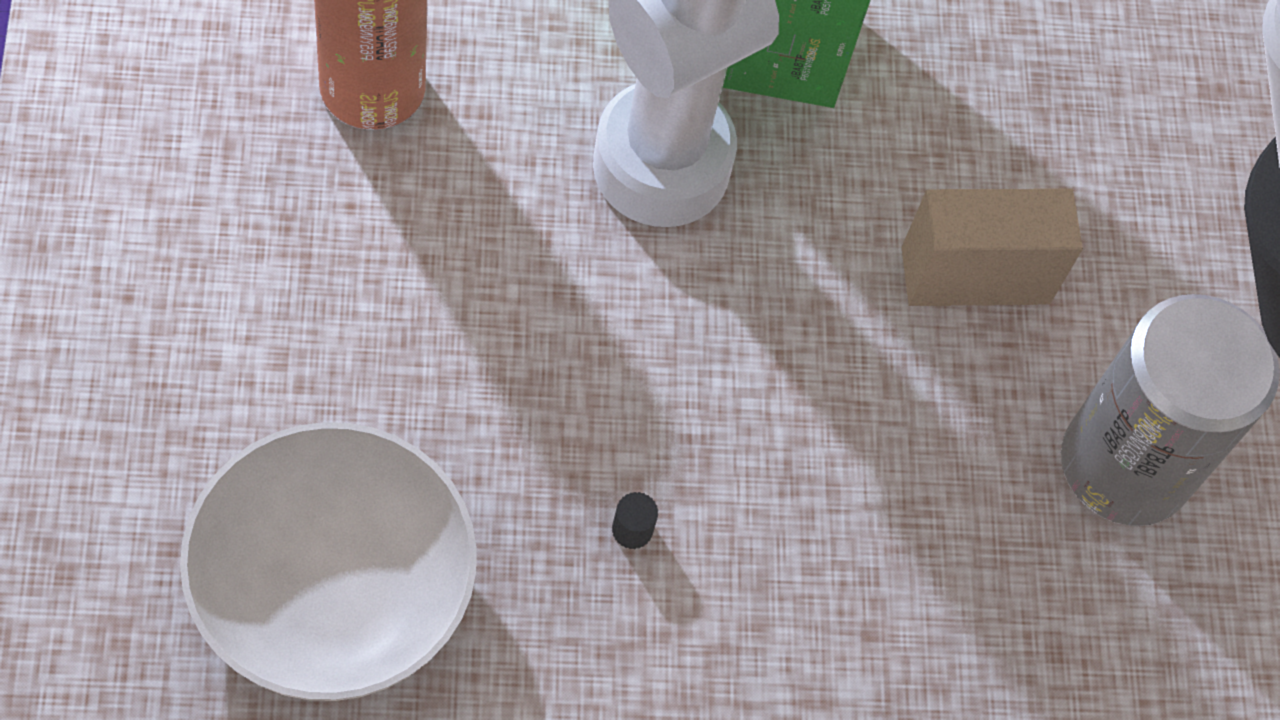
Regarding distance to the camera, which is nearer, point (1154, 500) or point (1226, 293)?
point (1154, 500)

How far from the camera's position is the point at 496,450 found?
1048 mm

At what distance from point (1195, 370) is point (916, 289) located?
0.542ft

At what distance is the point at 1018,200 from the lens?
3.489 ft

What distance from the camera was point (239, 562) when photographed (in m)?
1.003

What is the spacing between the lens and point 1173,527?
1.066 meters

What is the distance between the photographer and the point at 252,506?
39.72 inches

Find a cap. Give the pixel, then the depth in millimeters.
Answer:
(635, 520), 1015 millimeters

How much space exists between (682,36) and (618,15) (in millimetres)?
41

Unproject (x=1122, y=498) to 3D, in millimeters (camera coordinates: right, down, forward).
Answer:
(224, 64, 1035)

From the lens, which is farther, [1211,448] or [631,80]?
[631,80]

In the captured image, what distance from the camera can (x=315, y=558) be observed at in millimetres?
1012

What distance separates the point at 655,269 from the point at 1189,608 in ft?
0.990

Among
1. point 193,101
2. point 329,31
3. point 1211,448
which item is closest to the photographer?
point 1211,448

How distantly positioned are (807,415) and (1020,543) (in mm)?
117

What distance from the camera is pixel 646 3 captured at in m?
0.968

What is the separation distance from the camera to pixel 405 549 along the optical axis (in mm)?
1017

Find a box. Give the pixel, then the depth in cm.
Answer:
(990, 246), 105.1 cm

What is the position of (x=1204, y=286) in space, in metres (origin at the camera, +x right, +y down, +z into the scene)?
(0.284, -0.037, 1.124)
